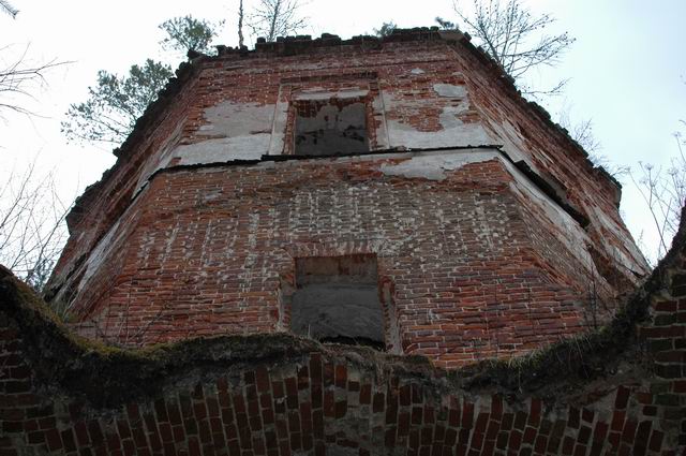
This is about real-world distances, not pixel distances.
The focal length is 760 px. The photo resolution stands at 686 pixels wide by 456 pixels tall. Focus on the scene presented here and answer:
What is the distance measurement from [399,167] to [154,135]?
5.17 m

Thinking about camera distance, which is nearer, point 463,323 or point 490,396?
point 490,396

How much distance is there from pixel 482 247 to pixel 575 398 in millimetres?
2911

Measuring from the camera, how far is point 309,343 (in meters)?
5.29

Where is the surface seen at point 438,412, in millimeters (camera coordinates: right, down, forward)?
(655, 1259, 5207)

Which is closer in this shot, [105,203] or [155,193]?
[155,193]

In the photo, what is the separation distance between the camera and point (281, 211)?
337 inches

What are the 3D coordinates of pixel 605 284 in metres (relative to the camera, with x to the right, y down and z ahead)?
(2.99, 0.65, 8.70)

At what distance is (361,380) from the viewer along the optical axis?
17.2 feet

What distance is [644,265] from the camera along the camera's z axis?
11773 mm

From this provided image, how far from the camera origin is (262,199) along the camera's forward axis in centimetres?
883

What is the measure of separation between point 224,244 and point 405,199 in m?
2.09

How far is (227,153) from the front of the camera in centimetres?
985

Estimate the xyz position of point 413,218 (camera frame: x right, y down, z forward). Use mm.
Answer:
(766, -105, 8312)

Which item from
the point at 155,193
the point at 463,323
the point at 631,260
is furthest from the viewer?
the point at 631,260

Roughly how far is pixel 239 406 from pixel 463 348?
7.56ft

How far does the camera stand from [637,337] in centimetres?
502

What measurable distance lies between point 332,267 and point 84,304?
8.81ft

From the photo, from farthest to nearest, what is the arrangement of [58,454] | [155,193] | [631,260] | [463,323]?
[631,260]
[155,193]
[463,323]
[58,454]

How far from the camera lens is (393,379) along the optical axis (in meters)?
5.24

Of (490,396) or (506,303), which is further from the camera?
(506,303)

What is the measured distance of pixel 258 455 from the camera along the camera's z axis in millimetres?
5273

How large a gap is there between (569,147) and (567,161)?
0.64m
